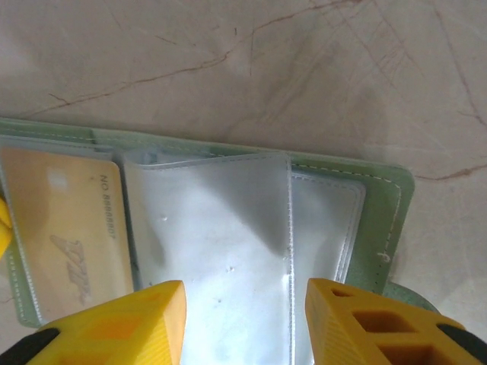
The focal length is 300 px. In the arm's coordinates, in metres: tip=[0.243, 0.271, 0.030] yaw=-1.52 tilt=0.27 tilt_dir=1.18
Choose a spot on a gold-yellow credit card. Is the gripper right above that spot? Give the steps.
Gold-yellow credit card: at (62, 229)
Going straight down, the gripper lands at: (251, 278)
Offset right in the image ≈ -0.079 m
Offset up in the image ≈ 0.008 m
Image right, in the arm's axes = (cos(yaw), sin(yaw)) = (cos(-1.52), sin(-1.52)) = (0.051, -0.999)
Image up, in the arm's axes = (-sin(yaw), cos(yaw)) = (0.999, 0.051)
Move = offset right * image right + offset up * image up = -0.079 * (0.051, -0.999) + 0.008 * (0.999, 0.051) = (0.004, 0.079) m
Goal = tip + move = (0.243, 0.271) + (0.004, 0.079) = (0.247, 0.350) m
Distance to move = sqrt(0.004^2 + 0.079^2) = 0.079 m
Lined up (within 0.02 m)? 0.079 >= 0.02, so no
